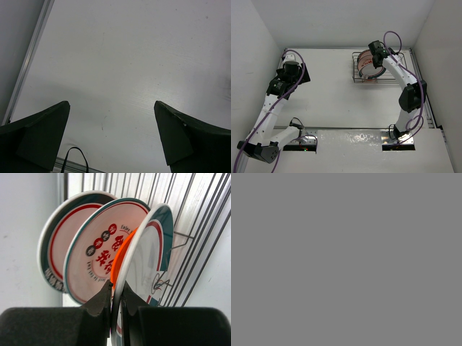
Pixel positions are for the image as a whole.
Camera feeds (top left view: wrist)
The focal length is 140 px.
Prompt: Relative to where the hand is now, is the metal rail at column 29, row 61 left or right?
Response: Left!

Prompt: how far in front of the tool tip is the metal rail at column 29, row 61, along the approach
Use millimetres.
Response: About 245 millimetres.

